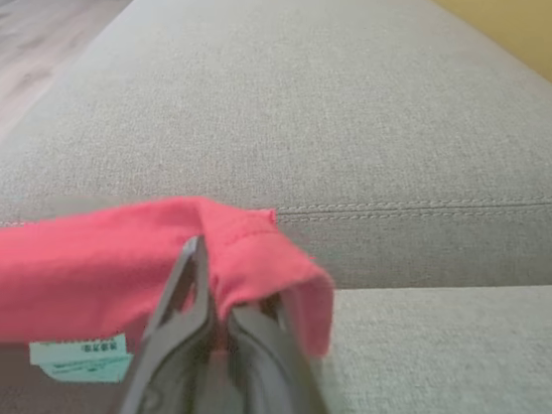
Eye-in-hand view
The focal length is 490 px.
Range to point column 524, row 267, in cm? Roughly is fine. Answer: Approximately 34 centimetres.
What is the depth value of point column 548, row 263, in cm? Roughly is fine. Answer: Approximately 34 centimetres.
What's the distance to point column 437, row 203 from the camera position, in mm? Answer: Approximately 339 millimetres.
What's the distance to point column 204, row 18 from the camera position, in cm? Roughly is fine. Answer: Approximately 65 centimetres.
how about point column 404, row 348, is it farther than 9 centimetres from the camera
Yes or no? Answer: Yes.
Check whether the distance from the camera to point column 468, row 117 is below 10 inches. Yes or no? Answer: No.
